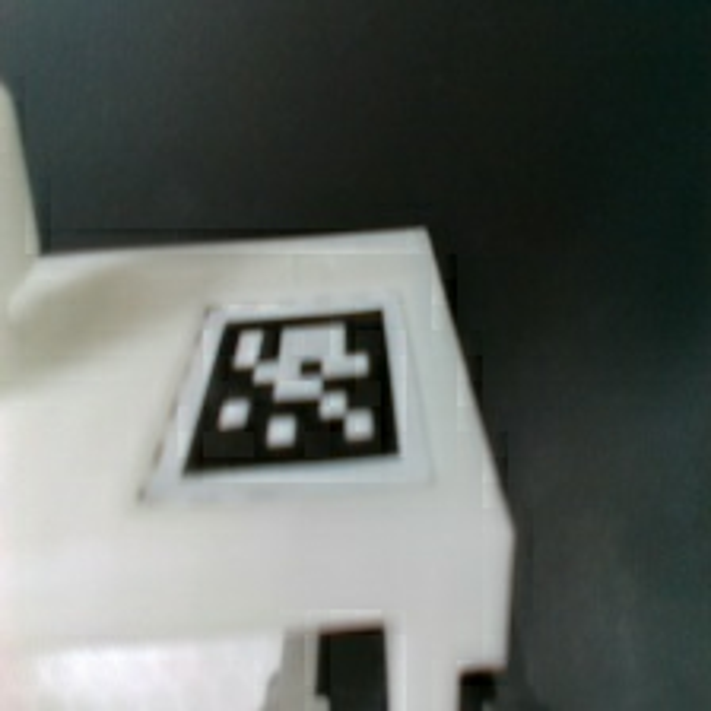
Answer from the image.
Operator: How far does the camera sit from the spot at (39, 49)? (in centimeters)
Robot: 10
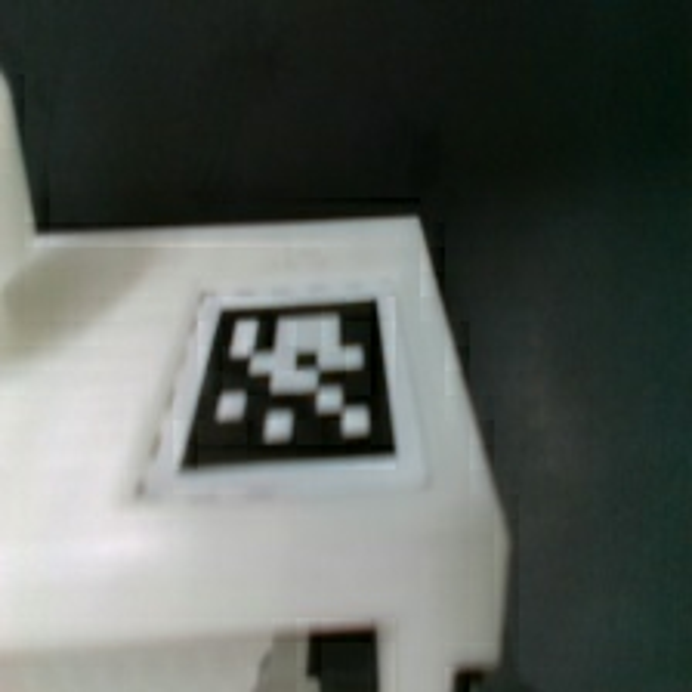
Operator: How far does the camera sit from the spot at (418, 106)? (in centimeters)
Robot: 8
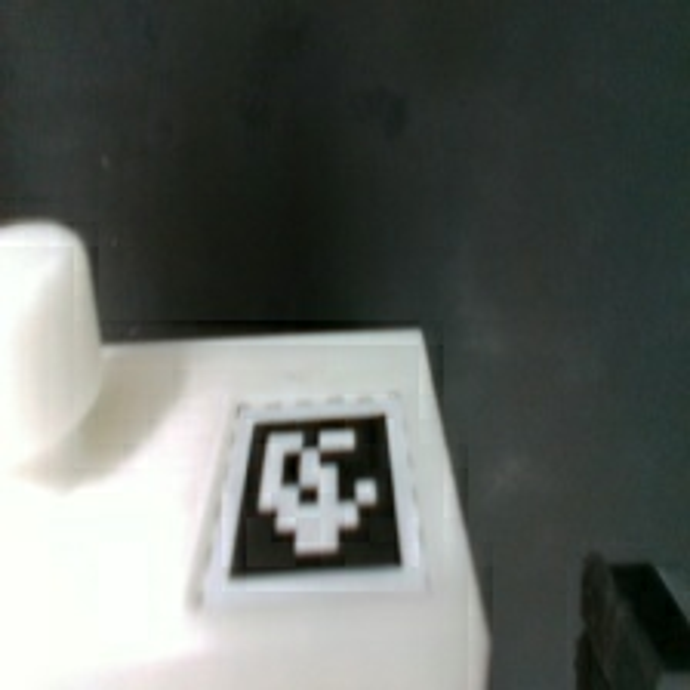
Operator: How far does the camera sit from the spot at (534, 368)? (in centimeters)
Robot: 15
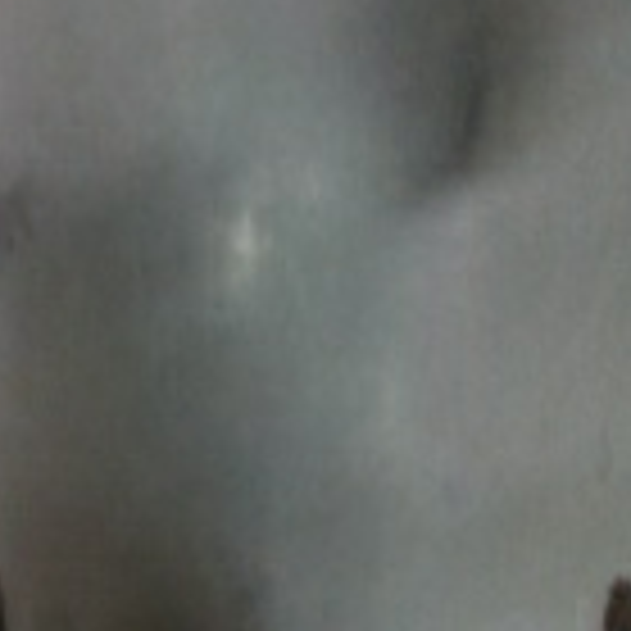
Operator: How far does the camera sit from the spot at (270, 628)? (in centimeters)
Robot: 12
